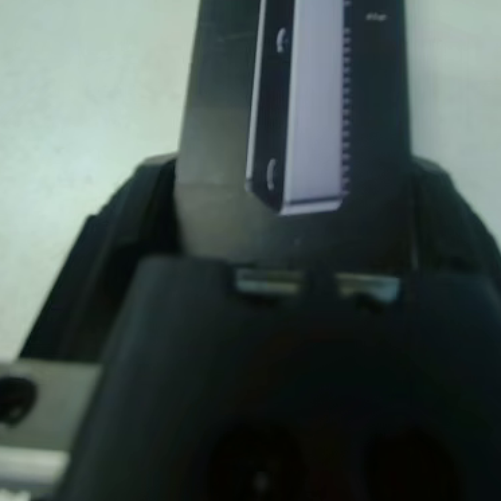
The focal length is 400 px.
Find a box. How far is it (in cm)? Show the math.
Position in the image: (293, 165)
Opposite edges: (191, 72), (406, 81)
Size in the image = √((406 - 191)² + (81 - 72)²) = 215 px
True size ≈ 5.5 cm
Depth = focal length × true size / size in the image = 400 × 5.5 / 215 = 10.2 cm
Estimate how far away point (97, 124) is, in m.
0.121
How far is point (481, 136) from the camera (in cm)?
12.6
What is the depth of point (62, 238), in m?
0.110
